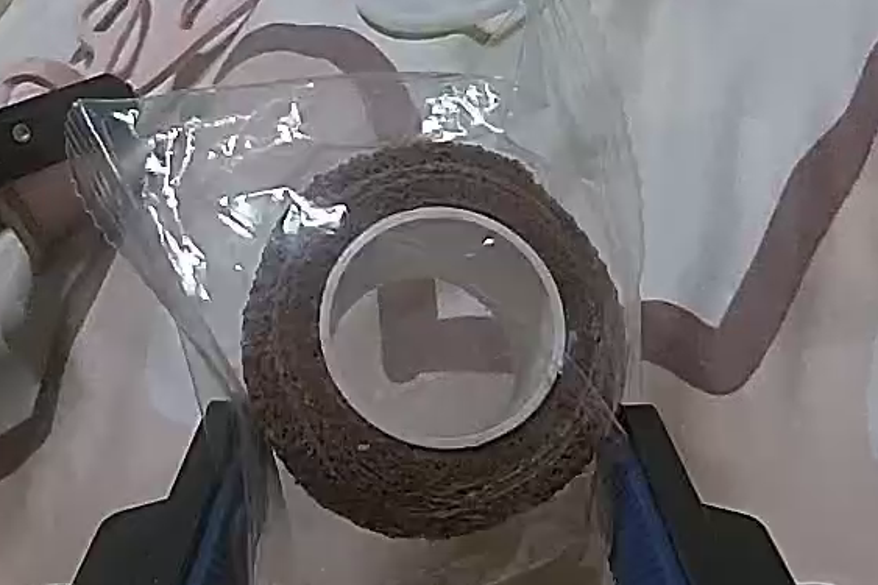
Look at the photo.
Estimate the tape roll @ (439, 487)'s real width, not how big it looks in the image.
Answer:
Probably around 0.044m.
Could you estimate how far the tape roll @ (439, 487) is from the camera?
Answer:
About 0.100m.
